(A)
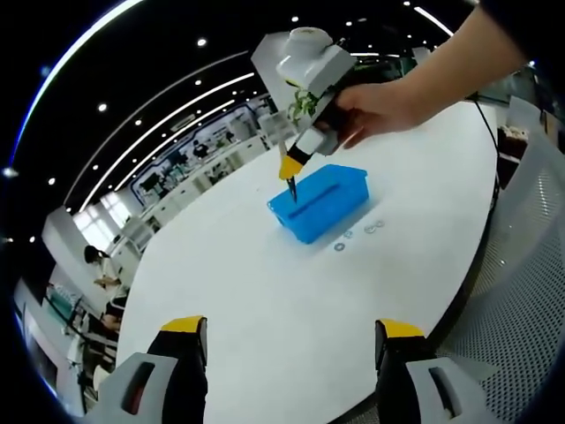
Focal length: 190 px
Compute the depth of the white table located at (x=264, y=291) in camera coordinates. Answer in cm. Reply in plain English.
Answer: 26.9 cm, roughly.
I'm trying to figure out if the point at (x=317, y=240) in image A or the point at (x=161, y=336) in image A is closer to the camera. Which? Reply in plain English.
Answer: The nearer one is the point at (x=161, y=336) in image A.
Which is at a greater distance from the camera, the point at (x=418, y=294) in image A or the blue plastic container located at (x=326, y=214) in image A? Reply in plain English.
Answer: I think the blue plastic container located at (x=326, y=214) in image A.
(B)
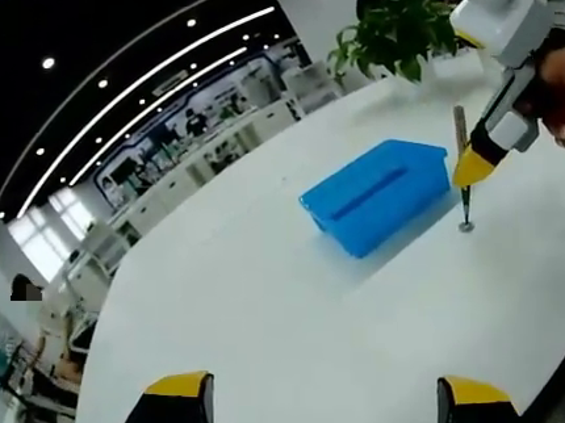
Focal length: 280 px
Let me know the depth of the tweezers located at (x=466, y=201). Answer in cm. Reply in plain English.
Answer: Approximately 22.4 cm.
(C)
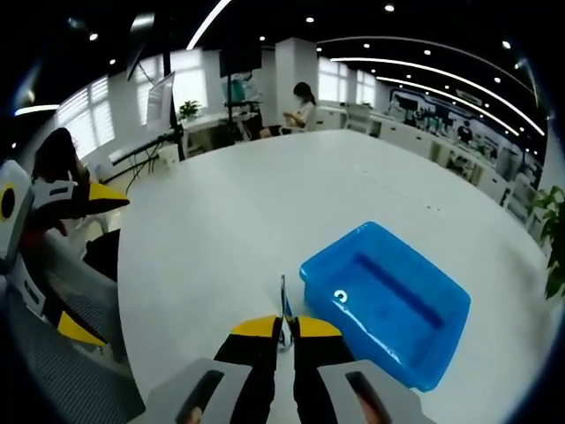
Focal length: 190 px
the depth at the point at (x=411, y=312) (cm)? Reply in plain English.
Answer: Approximately 16.5 cm.
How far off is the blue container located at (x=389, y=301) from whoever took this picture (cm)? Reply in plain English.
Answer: Maybe 18.1 cm.
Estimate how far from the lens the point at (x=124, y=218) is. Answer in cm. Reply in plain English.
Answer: 31.4 cm, roughly.
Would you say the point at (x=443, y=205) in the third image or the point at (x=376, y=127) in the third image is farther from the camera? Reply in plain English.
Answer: The point at (x=376, y=127) in the third image is the more distant one.
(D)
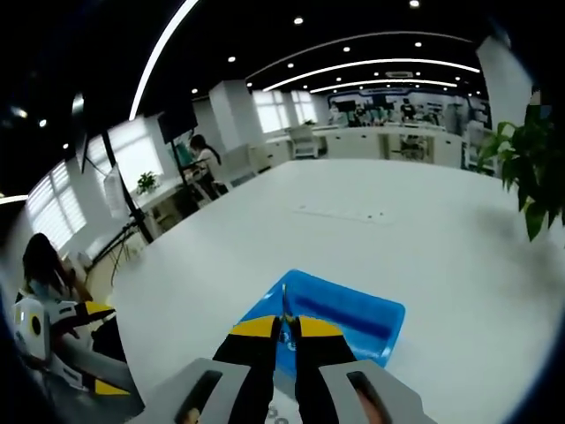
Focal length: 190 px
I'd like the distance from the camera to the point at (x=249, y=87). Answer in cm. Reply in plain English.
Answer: Around 422.1 cm.
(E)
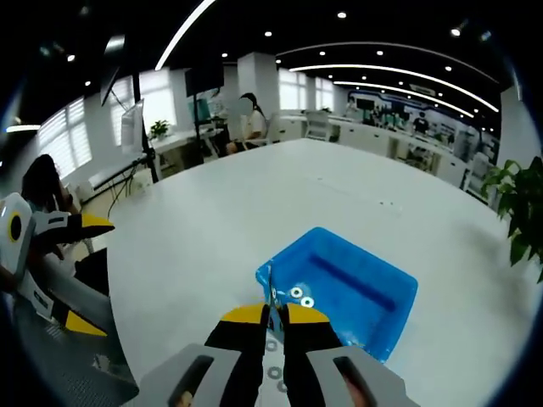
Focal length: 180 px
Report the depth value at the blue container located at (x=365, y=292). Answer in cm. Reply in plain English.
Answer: 20.7 cm or so.
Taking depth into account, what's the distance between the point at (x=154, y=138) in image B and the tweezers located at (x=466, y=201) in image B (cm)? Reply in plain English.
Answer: Around 559.8 cm, point to point.
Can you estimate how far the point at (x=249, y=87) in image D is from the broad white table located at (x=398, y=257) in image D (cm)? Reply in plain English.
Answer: About 573.8 cm, straight-line.
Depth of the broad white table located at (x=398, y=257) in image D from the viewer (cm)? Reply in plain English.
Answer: 29.1 cm, roughly.
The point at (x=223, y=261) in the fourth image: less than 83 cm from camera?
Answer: Yes
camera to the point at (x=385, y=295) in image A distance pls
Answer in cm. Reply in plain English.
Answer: The depth is 18.5 cm.
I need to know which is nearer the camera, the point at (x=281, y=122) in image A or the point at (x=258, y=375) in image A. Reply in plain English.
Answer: The point at (x=258, y=375) in image A is closer.
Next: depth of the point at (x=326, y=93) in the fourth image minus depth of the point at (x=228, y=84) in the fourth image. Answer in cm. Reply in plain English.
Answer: Around 234.4 cm deeper.
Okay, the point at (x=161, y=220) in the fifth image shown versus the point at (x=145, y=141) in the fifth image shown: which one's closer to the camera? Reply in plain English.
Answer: The point at (x=161, y=220) in the fifth image shown is nearer.
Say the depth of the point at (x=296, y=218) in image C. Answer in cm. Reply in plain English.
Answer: Close to 30.7 cm.
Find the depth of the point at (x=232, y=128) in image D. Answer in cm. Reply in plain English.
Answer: 356.6 cm, roughly.
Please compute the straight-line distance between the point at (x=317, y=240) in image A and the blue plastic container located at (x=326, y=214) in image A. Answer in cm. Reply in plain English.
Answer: Around 4.4 cm.
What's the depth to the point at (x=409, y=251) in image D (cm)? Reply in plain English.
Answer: That's 29.2 cm.
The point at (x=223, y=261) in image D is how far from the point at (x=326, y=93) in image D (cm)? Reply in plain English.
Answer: Looks like 717.2 cm.
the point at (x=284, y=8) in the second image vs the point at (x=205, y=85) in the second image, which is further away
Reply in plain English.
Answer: The point at (x=205, y=85) in the second image sits farther back.
